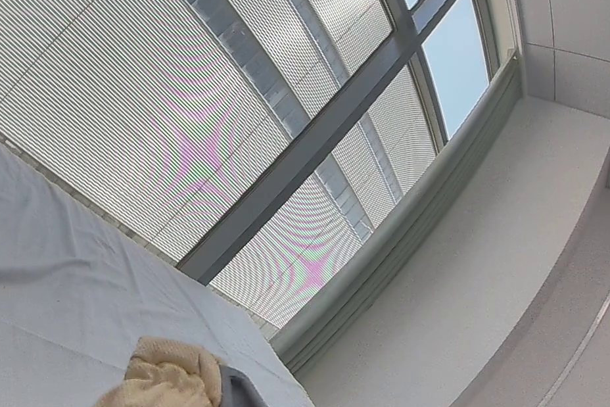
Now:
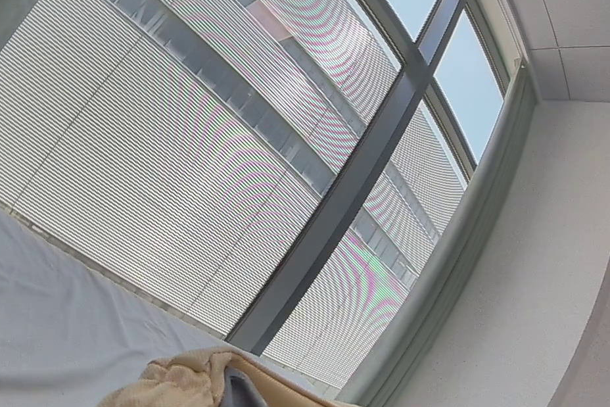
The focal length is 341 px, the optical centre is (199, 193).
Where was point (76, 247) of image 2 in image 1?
[41, 160]
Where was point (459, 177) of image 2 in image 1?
[428, 148]
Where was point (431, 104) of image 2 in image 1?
[414, 72]
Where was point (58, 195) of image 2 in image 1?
[29, 107]
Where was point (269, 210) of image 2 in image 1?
[236, 147]
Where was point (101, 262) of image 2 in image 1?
[65, 177]
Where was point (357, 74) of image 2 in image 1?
[353, 31]
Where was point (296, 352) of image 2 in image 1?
[242, 286]
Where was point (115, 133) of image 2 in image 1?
[91, 51]
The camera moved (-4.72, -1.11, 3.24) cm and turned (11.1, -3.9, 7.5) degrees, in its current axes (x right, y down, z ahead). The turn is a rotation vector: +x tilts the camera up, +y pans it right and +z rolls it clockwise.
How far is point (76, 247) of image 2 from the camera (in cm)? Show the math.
In image 1: (41, 160)
Lens distortion: too large to triangulate
Depth by eye ≈ 111.0 cm
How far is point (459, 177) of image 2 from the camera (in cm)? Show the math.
In image 1: (428, 148)
Lens distortion: too large to triangulate
Depth by eye ≈ 182.8 cm
